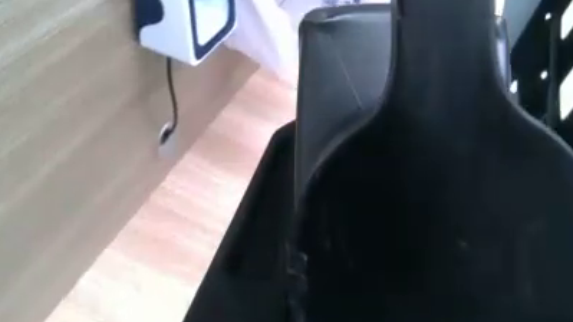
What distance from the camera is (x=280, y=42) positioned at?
0.621 meters

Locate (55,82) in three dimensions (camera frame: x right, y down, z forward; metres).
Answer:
(-0.203, -0.069, 0.440)

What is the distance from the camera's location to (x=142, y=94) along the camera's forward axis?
0.593 meters

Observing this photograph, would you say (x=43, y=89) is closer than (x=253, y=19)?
Yes

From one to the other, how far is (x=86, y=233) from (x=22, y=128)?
0.231 metres

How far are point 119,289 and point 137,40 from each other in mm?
307

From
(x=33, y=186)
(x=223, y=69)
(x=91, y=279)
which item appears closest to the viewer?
(x=33, y=186)

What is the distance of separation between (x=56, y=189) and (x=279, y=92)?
468mm

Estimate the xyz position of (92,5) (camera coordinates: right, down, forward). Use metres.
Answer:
(-0.169, -0.137, 0.433)

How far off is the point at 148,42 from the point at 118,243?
0.297 meters

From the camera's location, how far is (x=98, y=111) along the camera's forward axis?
52.6 cm

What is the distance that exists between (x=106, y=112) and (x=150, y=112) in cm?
9.0

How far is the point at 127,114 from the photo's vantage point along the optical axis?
0.583 metres

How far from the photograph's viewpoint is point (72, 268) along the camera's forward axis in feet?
2.045

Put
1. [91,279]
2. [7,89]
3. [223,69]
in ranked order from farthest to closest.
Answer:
1. [223,69]
2. [91,279]
3. [7,89]

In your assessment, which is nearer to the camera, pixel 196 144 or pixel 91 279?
pixel 91 279

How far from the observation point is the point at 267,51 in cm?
63.6

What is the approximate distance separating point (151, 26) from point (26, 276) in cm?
30.9

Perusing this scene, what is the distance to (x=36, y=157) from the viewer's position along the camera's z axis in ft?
1.524

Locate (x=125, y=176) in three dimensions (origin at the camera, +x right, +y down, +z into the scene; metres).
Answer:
(-0.207, 0.020, 0.638)

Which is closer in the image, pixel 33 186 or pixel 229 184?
pixel 33 186

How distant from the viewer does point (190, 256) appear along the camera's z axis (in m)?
0.661

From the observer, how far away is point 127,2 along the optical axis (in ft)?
1.557
